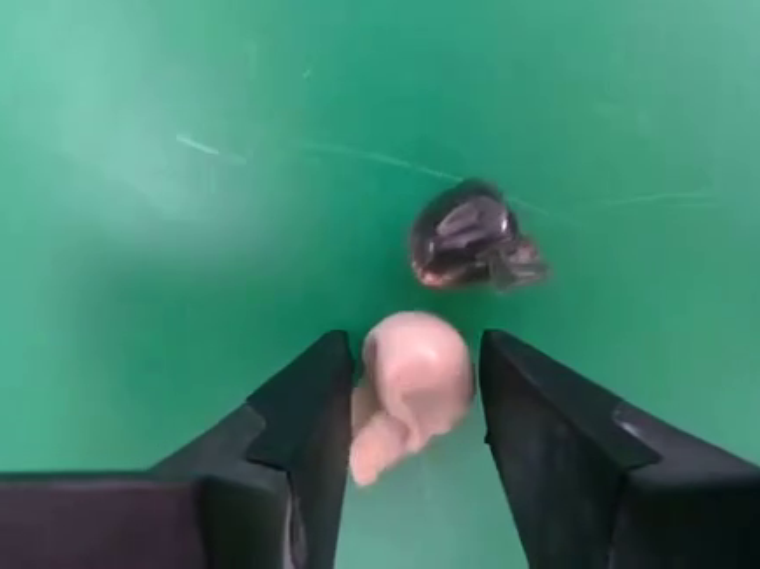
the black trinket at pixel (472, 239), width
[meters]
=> 0.021 m
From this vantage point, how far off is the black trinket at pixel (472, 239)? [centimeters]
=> 10.1 cm
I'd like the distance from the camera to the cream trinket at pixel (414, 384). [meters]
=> 0.100 m
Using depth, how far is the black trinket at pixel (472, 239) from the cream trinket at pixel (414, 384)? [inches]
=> 1.1 in
